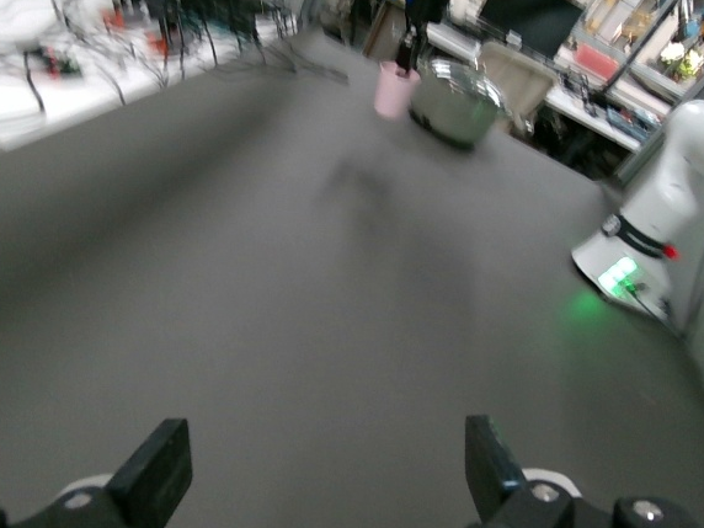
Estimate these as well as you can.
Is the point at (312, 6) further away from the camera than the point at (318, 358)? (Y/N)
Y
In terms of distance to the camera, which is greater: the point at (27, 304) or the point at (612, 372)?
the point at (612, 372)
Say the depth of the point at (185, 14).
around 1.11 m
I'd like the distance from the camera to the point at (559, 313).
around 0.87 m
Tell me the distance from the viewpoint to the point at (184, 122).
around 0.84 m
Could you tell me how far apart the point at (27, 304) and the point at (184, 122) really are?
around 0.47 m
